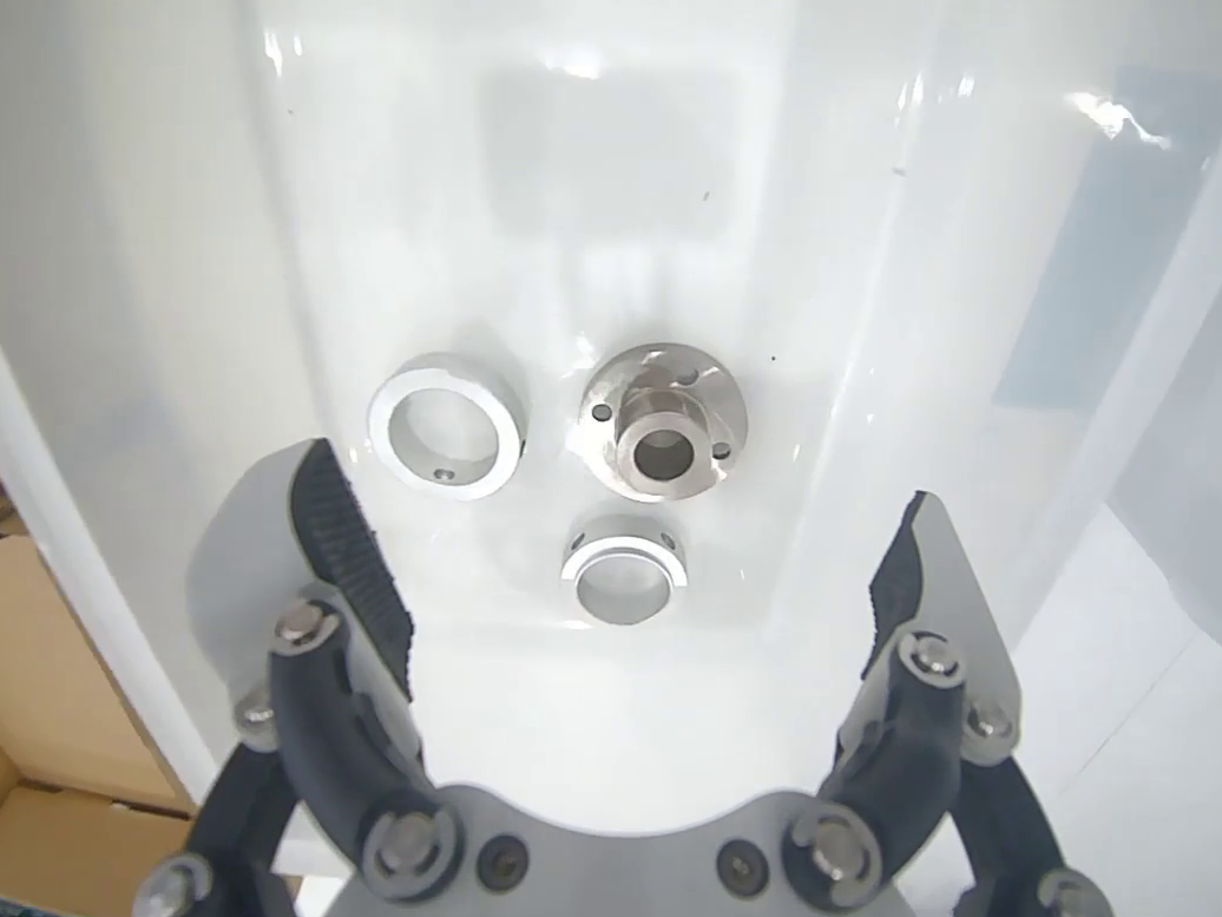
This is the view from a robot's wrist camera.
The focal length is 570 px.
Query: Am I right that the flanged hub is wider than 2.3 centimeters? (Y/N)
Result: Y.
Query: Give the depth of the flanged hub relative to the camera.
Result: Roughly 17.6 centimeters from the viewpoint.
